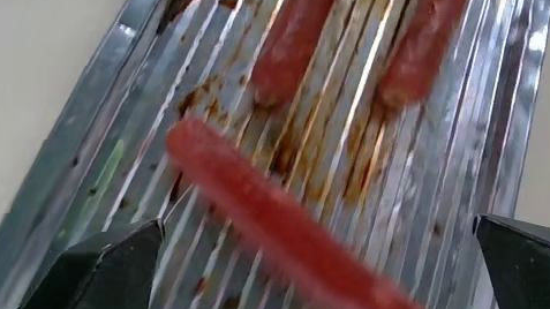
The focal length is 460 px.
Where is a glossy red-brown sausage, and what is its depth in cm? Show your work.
Pixel: (412, 73)
Endpoints: (419, 2), (459, 21)
Apparent size = sqrt((459 - 419)**2 + (21 - 2)**2) = 44 px
Actual size ~ 1.7 cm
Distance = focal length * actual size / apparent size = 460 * 1.7 / 44 = 17.8 cm
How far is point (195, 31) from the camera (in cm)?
15.9
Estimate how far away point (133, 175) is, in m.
0.142
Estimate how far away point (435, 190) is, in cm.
16.3
